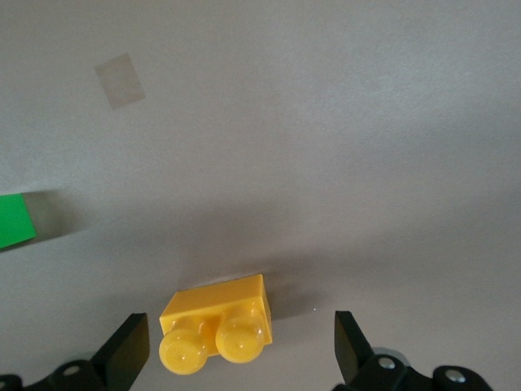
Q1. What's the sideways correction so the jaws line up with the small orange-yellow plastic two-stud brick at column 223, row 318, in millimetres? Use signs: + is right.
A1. -12

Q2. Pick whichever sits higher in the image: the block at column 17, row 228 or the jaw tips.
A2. the block at column 17, row 228

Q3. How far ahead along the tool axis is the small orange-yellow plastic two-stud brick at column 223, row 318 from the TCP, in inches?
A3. 0.6

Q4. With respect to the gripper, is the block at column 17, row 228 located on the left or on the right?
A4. left

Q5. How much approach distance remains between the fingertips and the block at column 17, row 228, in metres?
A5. 0.038

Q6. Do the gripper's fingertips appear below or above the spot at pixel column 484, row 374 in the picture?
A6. above

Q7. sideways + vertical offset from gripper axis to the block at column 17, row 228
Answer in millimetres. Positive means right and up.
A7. [-146, 40]

